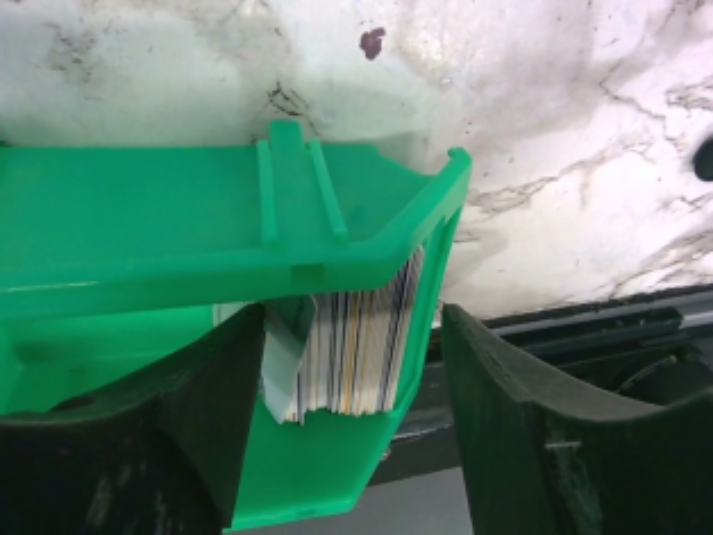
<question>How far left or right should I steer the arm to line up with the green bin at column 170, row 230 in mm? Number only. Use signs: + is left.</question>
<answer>40</answer>
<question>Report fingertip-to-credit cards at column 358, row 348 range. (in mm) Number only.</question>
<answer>16</answer>
